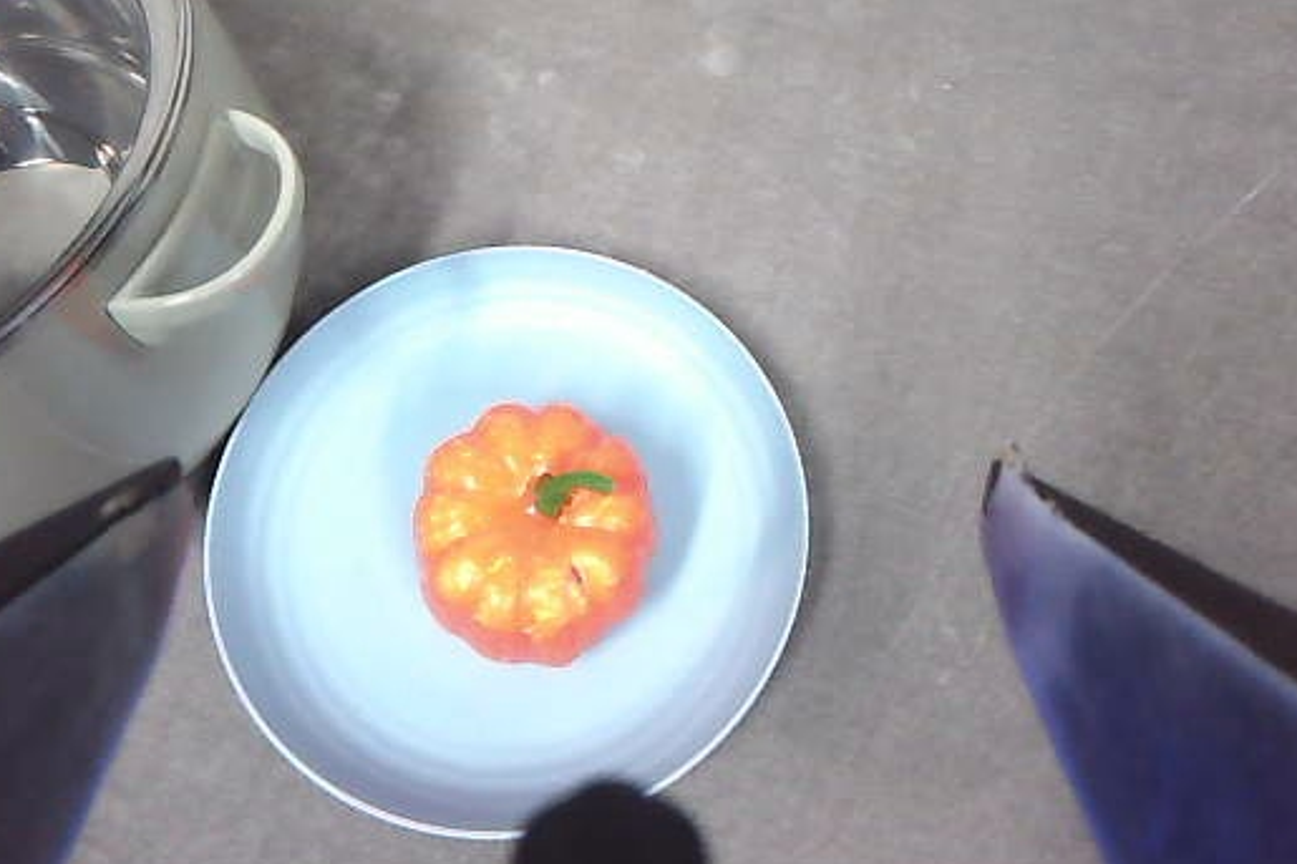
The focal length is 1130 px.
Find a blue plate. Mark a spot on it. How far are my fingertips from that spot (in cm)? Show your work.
Where the fingertips would meet: pixel (590, 490), depth ≈ 13.4 cm
Blue plate: pixel (439, 739), depth ≈ 36.5 cm
Ahead = object depth - fingertip depth = 36.5 - 13.4 = 23.1 cm
Right of the fingertips ≈ -4.9 cm
Down from the fingertips ≈ 12.4 cm
Straight-line distance = sqrt(ahead^2 + right^2 + down^2) = sqrt(23.1^2 + (-4.9)^2 + 12.4^2) = 26.7 cm
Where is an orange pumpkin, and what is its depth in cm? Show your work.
Position in the image: (535, 525)
Opposite edges: (529, 660), (540, 411)
Size in pixels = sqrt((540 - 529)^2 + (660 - 411)^2) = 249 px
Physical size ≈ 7.5 cm
Depth = focal length * physical size / size in pixels = 1130 * 7.5 / 249 = 34.0 cm
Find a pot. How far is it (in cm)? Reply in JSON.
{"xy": [36, 187], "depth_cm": 46.8}
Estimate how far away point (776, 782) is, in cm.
35.8
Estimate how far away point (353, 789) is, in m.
0.346
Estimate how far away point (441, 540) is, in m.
0.342
